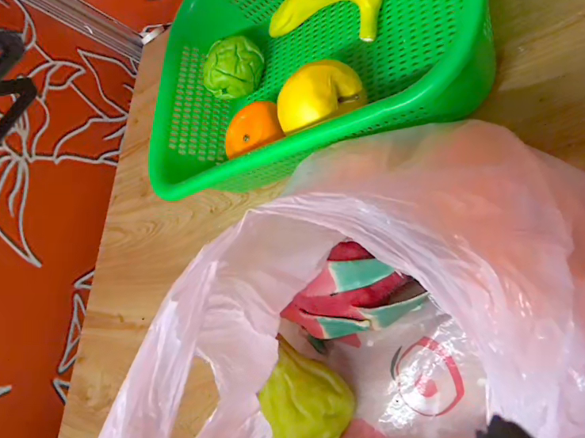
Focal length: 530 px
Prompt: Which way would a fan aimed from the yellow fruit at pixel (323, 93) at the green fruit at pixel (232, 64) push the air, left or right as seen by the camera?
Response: Left

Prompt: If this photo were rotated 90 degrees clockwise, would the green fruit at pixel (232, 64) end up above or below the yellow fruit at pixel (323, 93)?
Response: Above

